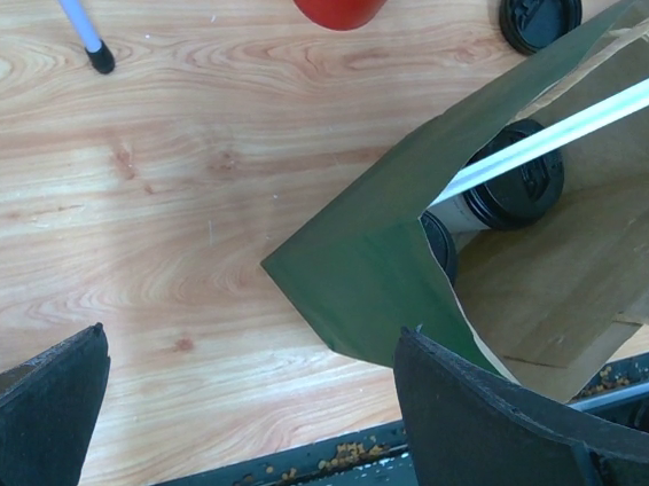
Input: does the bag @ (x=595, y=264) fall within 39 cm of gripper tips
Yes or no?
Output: yes
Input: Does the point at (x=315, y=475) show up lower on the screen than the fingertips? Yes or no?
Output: yes
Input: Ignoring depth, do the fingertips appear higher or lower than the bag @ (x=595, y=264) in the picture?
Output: lower
